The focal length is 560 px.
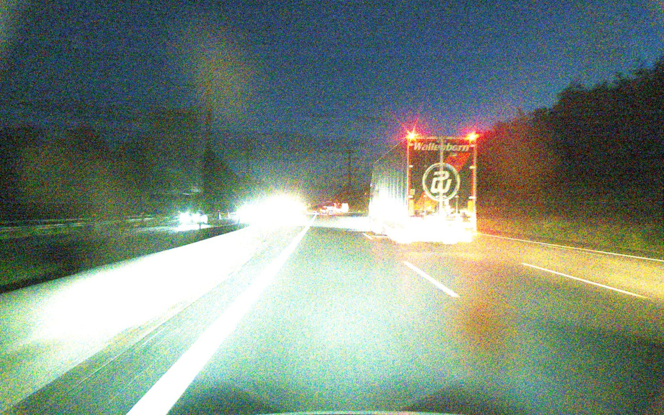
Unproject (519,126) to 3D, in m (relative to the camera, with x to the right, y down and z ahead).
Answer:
(21.55, -8.72, 66.05)

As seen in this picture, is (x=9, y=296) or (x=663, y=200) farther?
(x=663, y=200)

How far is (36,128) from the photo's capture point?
6471 cm

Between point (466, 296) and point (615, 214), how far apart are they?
70.2 ft

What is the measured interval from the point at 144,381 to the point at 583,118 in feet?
163

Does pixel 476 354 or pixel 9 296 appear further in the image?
pixel 476 354

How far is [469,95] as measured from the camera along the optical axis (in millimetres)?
19028

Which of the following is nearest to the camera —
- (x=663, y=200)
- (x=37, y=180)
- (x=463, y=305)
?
(x=463, y=305)

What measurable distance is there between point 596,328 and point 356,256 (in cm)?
1102

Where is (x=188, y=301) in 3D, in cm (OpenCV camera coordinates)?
(-246, 153, 925)

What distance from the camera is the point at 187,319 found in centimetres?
763

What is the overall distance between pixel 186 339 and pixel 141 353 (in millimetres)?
703

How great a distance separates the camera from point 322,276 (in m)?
12.6

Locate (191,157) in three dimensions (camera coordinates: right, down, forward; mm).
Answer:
(-3620, -1116, 13873)

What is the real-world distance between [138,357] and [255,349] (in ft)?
3.91

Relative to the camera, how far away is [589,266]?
15684mm

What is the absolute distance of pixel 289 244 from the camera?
947 inches

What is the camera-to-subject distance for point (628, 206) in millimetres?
32159

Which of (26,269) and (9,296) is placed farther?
(26,269)

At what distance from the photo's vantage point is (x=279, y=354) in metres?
5.85

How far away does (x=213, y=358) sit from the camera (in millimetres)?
5680

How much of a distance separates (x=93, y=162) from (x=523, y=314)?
67.1 meters

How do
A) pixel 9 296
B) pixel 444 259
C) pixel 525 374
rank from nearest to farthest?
pixel 9 296 < pixel 525 374 < pixel 444 259
